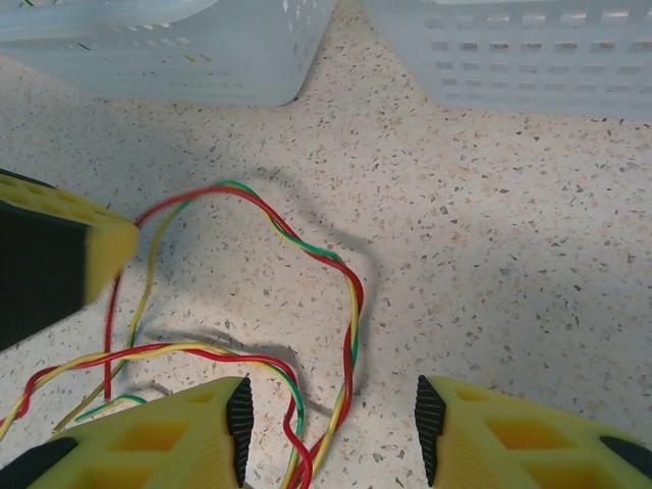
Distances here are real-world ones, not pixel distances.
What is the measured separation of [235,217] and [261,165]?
35mm

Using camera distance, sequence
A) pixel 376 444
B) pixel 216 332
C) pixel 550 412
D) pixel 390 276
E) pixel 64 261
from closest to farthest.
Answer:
pixel 550 412, pixel 64 261, pixel 376 444, pixel 390 276, pixel 216 332

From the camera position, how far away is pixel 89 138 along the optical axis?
0.309 meters

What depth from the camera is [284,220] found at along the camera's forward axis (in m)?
0.219

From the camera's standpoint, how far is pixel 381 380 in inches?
6.79

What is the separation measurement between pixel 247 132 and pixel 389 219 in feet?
0.377

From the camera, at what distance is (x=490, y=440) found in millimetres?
63

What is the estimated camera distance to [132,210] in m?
0.263

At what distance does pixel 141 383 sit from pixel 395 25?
0.208 m

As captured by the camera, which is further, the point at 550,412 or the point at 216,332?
the point at 216,332

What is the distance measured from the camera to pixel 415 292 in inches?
7.13

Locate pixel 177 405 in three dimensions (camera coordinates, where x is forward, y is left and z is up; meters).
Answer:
(0.075, 0.028, -0.030)

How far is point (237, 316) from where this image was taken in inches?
8.16

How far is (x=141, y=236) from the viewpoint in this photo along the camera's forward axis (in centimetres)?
25.2

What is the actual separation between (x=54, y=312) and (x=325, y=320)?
11.1 centimetres

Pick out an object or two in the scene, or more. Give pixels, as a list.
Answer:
- twisted red-yellow-green cables (356, 304)

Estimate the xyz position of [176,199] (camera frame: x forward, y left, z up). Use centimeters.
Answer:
(25.0, 9.5, 3.1)

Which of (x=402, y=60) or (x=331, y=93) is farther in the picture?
(x=331, y=93)
